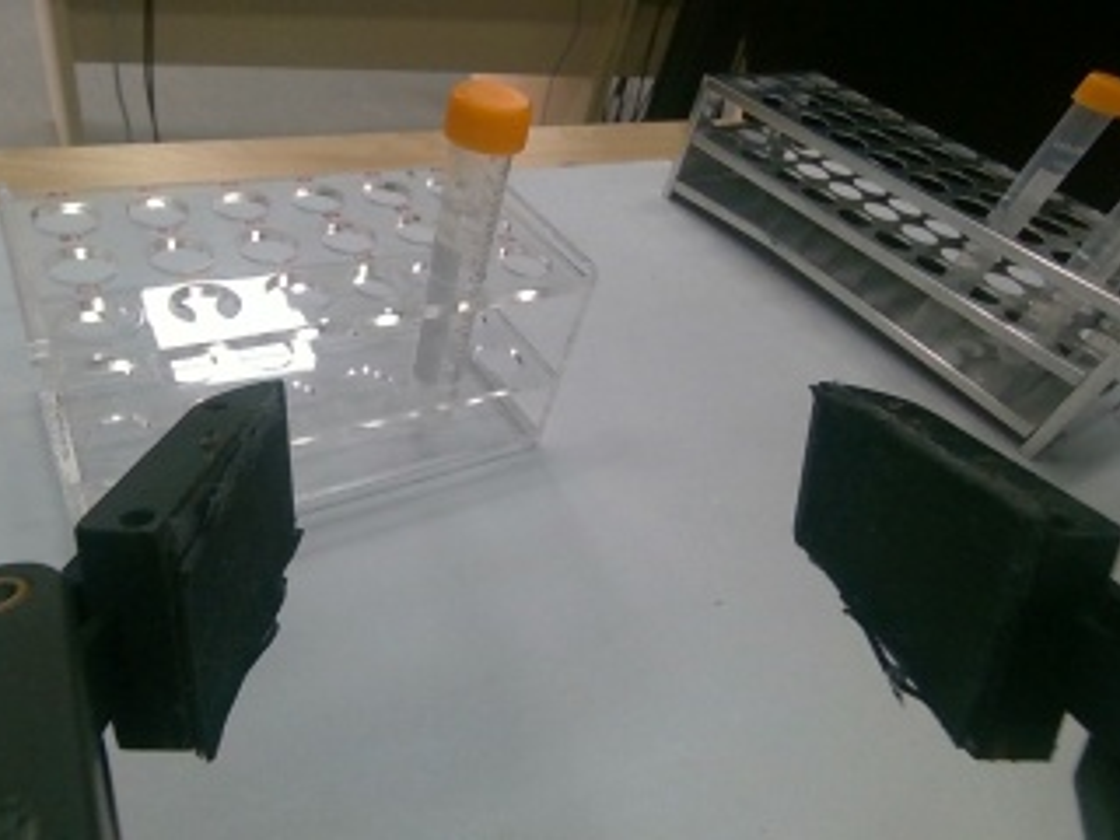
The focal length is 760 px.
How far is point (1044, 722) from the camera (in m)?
0.071
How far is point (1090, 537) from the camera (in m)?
0.065
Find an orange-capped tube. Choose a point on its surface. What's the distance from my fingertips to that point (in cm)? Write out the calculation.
Where the fingertips would meet: at (535, 433), depth ≈ 11.2 cm
Orange-capped tube: at (488, 113), depth ≈ 18.1 cm
Forward = object depth - fingertip depth = 18.1 - 11.2 = 6.9 cm
Right of the fingertips ≈ -0.5 cm
Down from the fingertips ≈ -7.5 cm
Straight-line distance = √(forward² + right² + down²) = √(6.9² + (-0.5)² + (-7.5)²) = 10.2 cm
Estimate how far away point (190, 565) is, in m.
0.066
